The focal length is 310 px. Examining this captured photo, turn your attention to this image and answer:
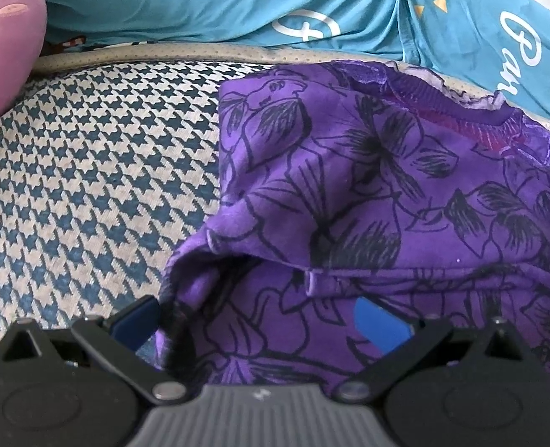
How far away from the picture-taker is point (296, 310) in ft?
0.534

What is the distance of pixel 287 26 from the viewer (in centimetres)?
31.0

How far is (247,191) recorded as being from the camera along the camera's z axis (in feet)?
0.571

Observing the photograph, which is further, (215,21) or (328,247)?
(215,21)

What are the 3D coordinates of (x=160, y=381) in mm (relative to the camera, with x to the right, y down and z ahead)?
(-27, 38, 64)

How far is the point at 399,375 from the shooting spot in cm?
6.6

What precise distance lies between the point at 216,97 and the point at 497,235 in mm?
256

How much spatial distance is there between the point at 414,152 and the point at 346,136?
0.183ft

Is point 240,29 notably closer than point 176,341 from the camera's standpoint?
No

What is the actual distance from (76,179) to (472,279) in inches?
11.54

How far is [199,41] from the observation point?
321 millimetres

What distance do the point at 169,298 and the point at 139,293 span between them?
0.036m

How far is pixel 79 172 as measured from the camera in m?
0.216

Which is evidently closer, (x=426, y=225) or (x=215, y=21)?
(x=426, y=225)

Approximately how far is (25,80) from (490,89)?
0.578m

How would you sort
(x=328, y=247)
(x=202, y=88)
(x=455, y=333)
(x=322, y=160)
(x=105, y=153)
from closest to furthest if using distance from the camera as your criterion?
(x=455, y=333)
(x=328, y=247)
(x=322, y=160)
(x=105, y=153)
(x=202, y=88)

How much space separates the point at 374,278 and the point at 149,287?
12.8 cm

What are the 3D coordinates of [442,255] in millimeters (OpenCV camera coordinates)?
(97, 18, 162)

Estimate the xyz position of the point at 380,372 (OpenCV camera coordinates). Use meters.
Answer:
(0.026, 0.037, 0.068)

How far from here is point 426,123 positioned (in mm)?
213

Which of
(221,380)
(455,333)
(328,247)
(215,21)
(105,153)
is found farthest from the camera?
(215,21)

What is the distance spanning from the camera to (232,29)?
12.45 inches

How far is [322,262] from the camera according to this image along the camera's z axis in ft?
0.518
